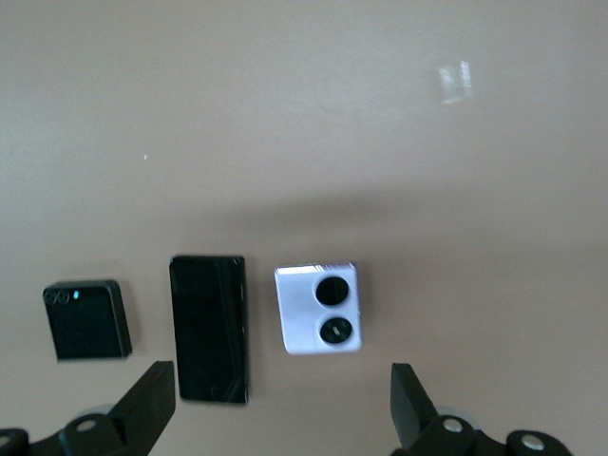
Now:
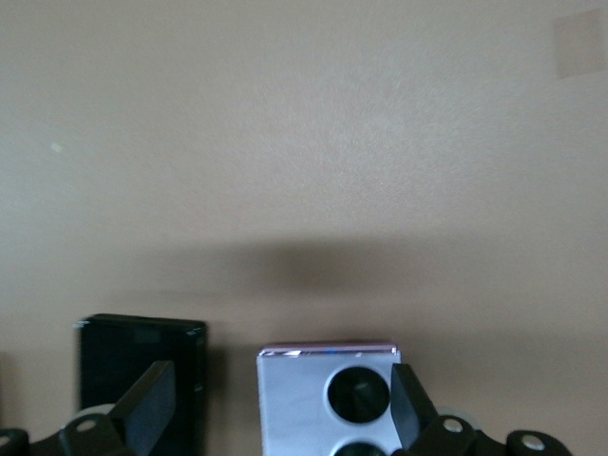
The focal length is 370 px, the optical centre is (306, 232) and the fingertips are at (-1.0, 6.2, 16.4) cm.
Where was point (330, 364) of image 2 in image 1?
[317, 272]
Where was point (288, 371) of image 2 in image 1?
[292, 280]
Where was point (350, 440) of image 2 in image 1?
[327, 314]
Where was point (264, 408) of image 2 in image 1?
[279, 301]
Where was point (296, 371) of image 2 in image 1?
[297, 280]
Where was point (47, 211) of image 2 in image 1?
[143, 195]
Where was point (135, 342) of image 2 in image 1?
[203, 268]
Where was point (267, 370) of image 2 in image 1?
[279, 280]
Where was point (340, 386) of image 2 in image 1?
[322, 286]
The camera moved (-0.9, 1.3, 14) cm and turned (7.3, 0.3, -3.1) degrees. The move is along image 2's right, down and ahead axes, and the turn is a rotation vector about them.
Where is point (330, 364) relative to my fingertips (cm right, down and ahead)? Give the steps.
Same point in image 1: (317, 272)
Lens distortion: small
Without the rotation = (317, 272) rotated by (-7.3, -0.3, 3.1) degrees = (312, 321)
Shift in y = 321 − 364 = -43 px
Pixels from centre = 321 − 232 = 89 px
Depth = (focal length × move down − pixels from centre × move ahead) / shift = (370 × 1.3 − 89 × 14) / (-43) = (481 − 1246) / (-43) = -765 / (-43) = 17.8 cm
Right of the camera = (x − centre x) × depth / focal length = (330 − 306) × 17.8 / 370 = 1.2 cm
Down from the camera = (y − centre y) × depth / focal length = (364 − 232) × 17.8 / 370 = 6.4 cm
From the fingertips = (right, down, depth) − fingertips = (1.2, 6.4, 17.8) − (-1.0, 6.2, 16.4) = (2.2, 0.2, 1.4) cm
Would closing now pinch that exact spot? maybe
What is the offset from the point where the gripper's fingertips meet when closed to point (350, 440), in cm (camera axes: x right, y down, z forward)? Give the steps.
Same point in image 1: (327, 314)
Lens distortion: small
Without the rotation = (327, 314) rotated by (-7.3, -0.3, 3.1) degrees = (320, 366)
Shift in y = 366 − 440 = -74 px
Pixels from centre = 366 − 232 = 134 px
Depth = (focal length × move down − pixels from centre × move ahead) / shift = (370 × 1.3 − 134 × 14) / (-74) = (481 − 1876) / (-74) = -1395 / (-74) = 18.9 cm
Right of the camera ≈ 2.2 cm
Down from the camera ≈ 10.8 cm
From the fingertips = (right, down, depth) − fingertips = (2.2, 10.8, 18.9) − (-1.0, 6.2, 16.4) = (3.2, 4.6, 2.5) cm
Would closing now pinch that exact spot? no
